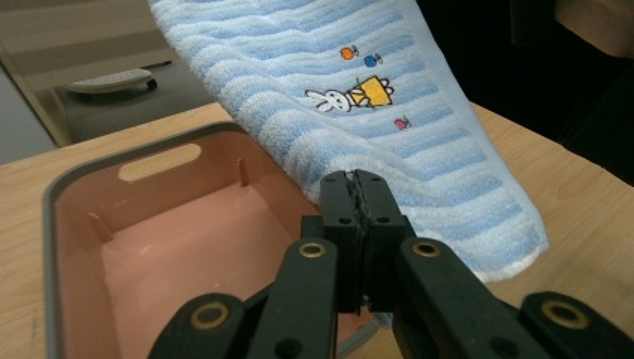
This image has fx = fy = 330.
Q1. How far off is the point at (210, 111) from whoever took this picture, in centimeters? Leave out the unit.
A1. 55

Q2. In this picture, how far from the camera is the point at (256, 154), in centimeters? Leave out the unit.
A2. 36

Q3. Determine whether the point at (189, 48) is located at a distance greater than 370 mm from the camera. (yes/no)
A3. no

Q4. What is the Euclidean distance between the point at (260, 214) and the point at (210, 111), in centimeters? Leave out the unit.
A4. 26

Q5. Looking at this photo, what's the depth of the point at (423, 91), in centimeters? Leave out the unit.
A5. 19

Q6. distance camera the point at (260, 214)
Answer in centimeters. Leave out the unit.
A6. 37

